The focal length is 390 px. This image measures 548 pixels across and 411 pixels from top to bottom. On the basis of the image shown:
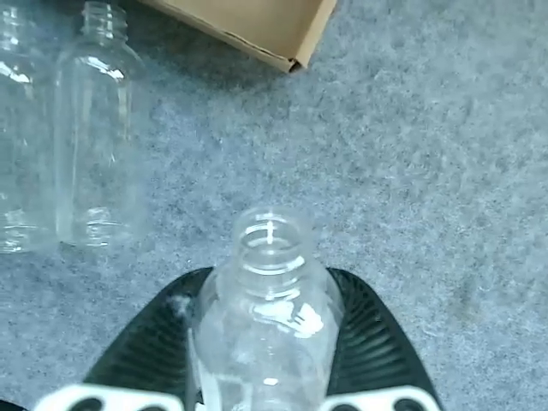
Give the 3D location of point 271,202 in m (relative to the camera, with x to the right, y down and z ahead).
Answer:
(-0.008, -0.002, 0.221)

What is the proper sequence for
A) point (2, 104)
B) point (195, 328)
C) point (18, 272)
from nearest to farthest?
point (195, 328)
point (2, 104)
point (18, 272)

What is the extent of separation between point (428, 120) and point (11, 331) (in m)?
0.272

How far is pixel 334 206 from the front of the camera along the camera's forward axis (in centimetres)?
22.5

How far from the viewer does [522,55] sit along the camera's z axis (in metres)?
0.213

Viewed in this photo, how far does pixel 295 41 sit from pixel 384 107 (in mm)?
63

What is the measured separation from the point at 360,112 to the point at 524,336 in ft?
0.610

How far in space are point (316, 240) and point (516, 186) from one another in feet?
0.406

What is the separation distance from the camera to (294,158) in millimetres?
217

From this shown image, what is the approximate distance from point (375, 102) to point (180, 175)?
0.378 ft

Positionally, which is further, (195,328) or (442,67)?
(442,67)

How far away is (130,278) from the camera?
0.226 m

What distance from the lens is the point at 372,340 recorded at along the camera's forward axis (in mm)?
91

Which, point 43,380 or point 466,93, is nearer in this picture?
point 466,93

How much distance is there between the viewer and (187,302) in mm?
105

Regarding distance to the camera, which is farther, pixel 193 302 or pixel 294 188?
pixel 294 188

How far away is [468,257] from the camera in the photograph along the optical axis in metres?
0.239

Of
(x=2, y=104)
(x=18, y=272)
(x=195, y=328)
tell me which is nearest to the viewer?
(x=195, y=328)

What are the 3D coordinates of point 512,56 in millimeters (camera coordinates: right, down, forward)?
(126, -82, 213)

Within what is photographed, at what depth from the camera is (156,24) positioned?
0.195m

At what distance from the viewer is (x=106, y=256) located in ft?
0.726

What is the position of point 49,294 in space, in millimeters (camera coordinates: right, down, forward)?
(-136, 52, 224)

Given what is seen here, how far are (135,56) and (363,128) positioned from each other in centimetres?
12.6
